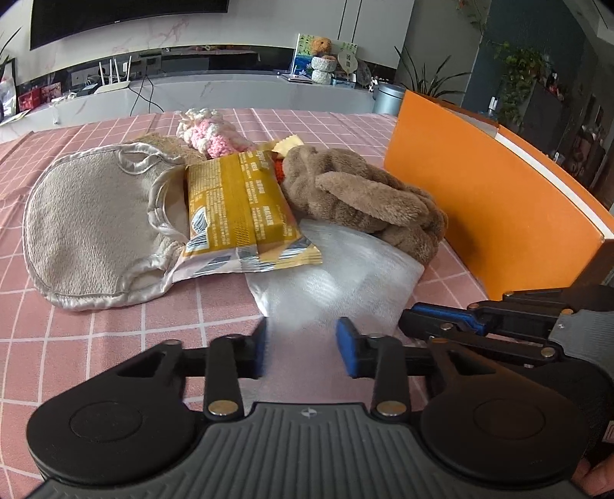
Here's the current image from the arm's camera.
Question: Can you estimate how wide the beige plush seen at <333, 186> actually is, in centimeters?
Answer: 4.4 centimeters

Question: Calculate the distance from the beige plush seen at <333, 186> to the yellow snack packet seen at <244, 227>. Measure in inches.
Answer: 2.3 inches

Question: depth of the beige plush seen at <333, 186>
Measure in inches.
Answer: 6.7 inches

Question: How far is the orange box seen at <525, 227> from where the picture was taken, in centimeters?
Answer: 17.8 centimeters

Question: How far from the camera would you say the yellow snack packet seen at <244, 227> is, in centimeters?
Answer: 16.7 centimeters

